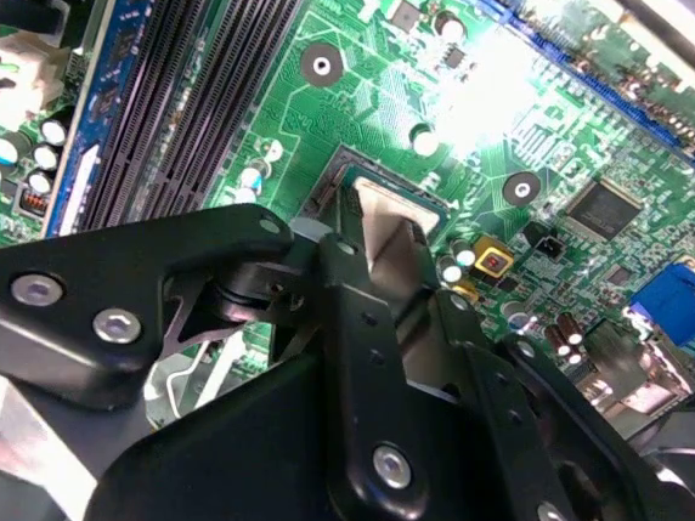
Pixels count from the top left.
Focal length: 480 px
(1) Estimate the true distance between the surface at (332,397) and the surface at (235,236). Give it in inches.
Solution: About 1.6 inches
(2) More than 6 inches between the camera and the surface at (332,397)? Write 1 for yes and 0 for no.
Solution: 0
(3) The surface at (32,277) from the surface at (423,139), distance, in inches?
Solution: About 4.4 inches
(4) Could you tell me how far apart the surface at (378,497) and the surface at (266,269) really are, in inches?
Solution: About 2.2 inches
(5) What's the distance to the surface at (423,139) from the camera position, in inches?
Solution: About 5.7 inches
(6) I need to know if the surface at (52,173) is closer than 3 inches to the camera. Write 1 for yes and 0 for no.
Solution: 0
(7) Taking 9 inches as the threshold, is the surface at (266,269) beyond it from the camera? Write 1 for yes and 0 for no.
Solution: 0
